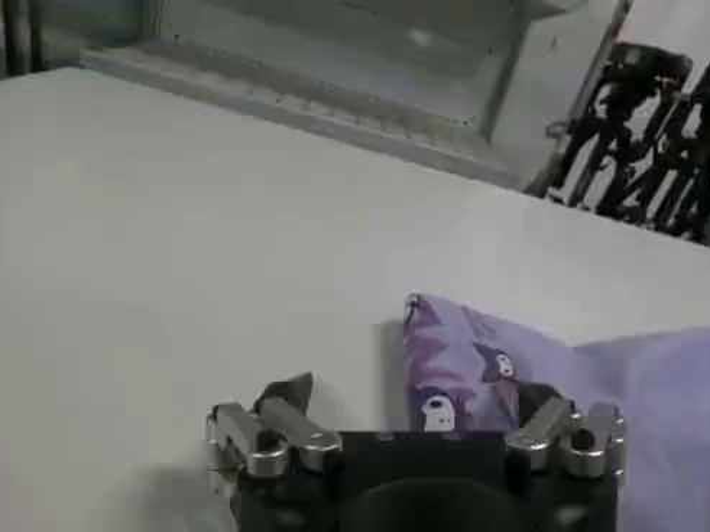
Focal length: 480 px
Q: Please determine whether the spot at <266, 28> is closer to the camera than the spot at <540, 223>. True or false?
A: False.
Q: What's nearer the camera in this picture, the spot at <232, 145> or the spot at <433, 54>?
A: spot at <232, 145>
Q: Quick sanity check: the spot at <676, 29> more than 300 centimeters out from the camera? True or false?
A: False.
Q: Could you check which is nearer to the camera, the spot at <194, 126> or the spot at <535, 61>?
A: spot at <194, 126>
